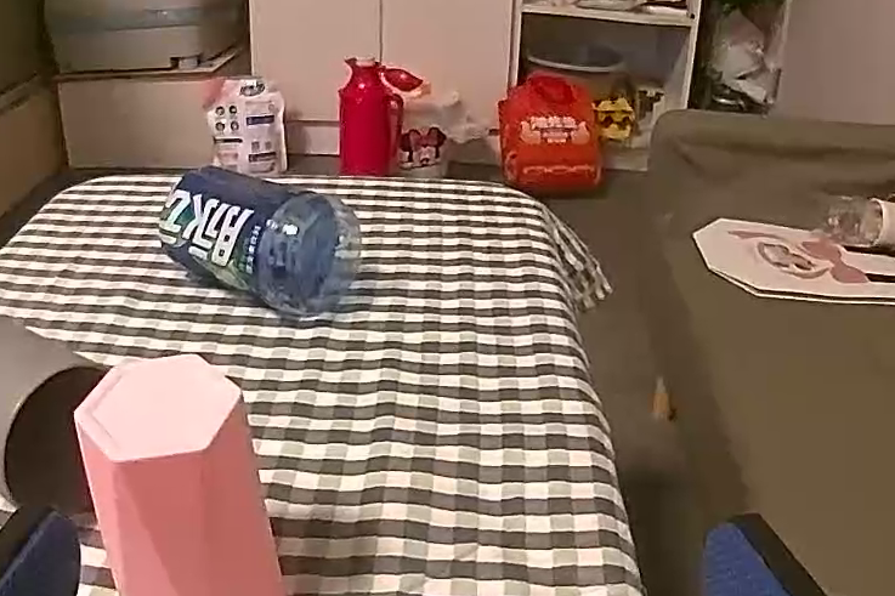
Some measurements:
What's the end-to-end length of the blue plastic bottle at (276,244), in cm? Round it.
Around 12 centimeters
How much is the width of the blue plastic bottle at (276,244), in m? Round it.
Around 0.06 meters
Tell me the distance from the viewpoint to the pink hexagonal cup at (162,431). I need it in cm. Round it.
Around 21 centimeters
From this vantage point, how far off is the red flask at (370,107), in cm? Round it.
Around 161 centimeters
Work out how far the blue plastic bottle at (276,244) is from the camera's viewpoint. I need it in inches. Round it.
Around 16 inches
